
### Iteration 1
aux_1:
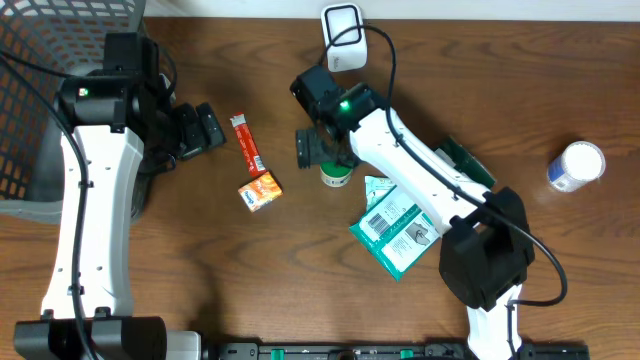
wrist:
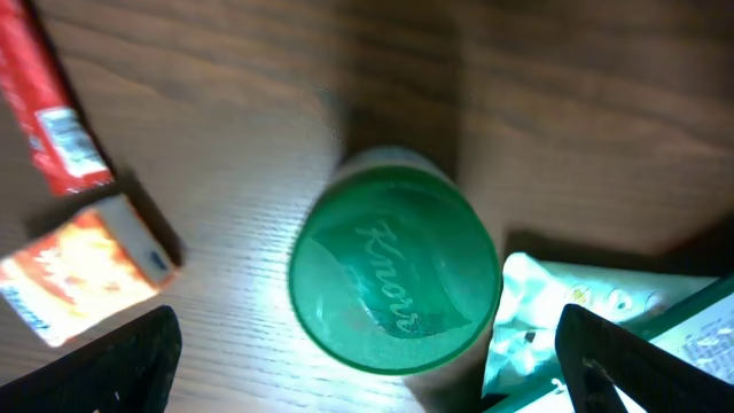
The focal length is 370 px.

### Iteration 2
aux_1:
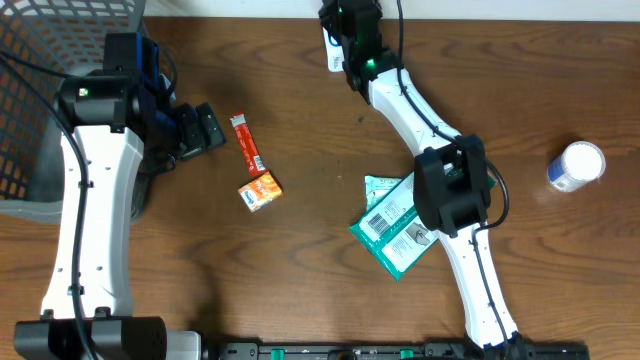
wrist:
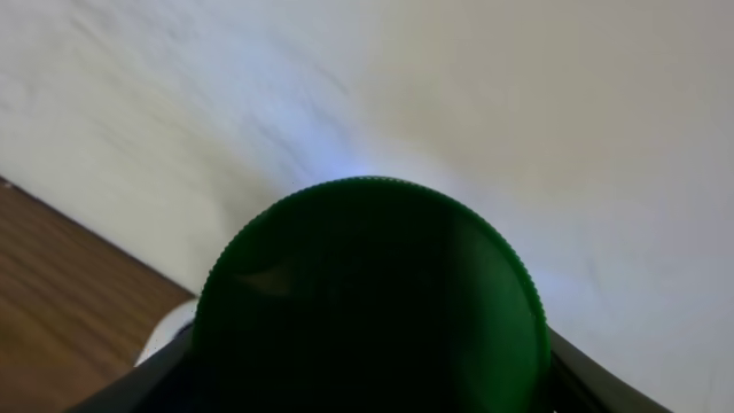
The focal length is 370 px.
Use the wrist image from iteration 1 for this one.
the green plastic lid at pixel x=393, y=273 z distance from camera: 11.3 centimetres
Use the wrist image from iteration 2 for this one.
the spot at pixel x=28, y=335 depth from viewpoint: 18.7 centimetres
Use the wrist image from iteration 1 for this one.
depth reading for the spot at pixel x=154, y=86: 18.4 centimetres
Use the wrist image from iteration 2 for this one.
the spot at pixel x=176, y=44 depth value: 15.1 centimetres
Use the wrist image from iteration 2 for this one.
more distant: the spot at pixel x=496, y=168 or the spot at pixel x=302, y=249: the spot at pixel x=496, y=168
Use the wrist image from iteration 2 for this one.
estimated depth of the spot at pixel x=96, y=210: 22.6 centimetres
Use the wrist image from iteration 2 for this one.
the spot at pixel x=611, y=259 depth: 15.4 centimetres
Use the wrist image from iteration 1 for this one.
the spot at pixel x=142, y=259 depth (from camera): 18.6 centimetres
